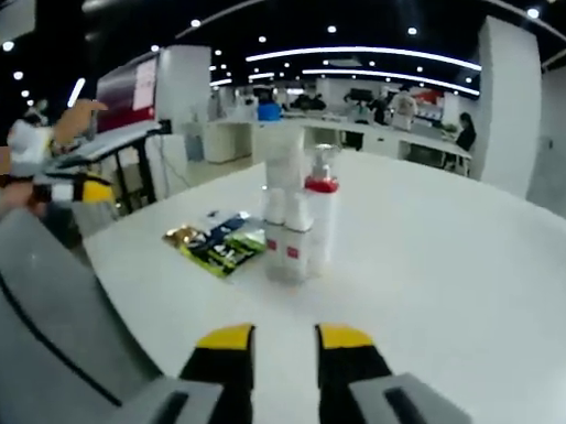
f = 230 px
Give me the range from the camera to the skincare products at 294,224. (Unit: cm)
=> around 24.8 centimeters
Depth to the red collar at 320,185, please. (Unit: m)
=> around 0.252 meters
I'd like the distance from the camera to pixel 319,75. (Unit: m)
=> around 4.583 meters
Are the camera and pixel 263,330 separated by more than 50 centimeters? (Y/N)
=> N
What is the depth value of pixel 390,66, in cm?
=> around 405.4 centimeters
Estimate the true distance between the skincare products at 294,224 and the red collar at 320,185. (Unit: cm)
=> around 5.2 centimeters
